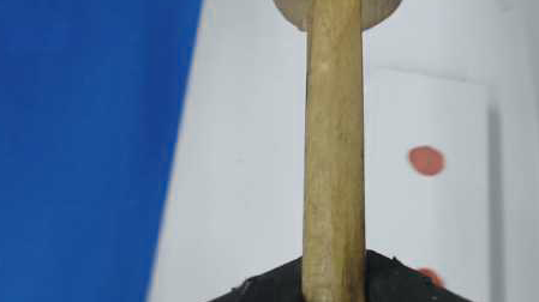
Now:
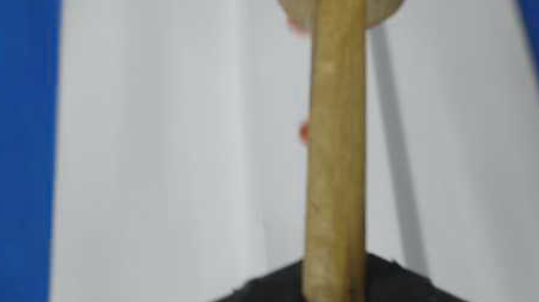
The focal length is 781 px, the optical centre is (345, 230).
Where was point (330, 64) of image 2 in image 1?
moved
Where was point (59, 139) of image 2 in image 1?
[154, 246]
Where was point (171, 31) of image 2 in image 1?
[280, 145]
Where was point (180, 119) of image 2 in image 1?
[277, 243]
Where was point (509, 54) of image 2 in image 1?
out of view
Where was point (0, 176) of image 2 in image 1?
[91, 278]
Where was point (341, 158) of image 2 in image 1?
moved
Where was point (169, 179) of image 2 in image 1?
out of view
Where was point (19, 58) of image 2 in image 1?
[126, 149]
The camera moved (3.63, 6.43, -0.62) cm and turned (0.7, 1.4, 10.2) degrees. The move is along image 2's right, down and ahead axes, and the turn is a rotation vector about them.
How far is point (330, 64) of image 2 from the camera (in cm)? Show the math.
In image 1: it moved, so can't triangulate
Estimated depth ≈ 13.9 cm
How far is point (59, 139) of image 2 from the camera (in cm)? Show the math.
In image 1: (154, 246)
Lens distortion: small
Without the rotation = (154, 246) rotated by (-0.7, -1.4, -10.2) degrees = (140, 291)
Shift in y = 291 - 139 = 152 px
Pixels from centre = 291 - 230 = 61 px
Depth = (focal length * move down - pixels from centre * move ahead) / shift = (781 * 6.43 - 61 * (-0.62)) / 152 = (5021.83 - (-37.82)) / 152 = 5059.65 / 152 = 33.3 cm
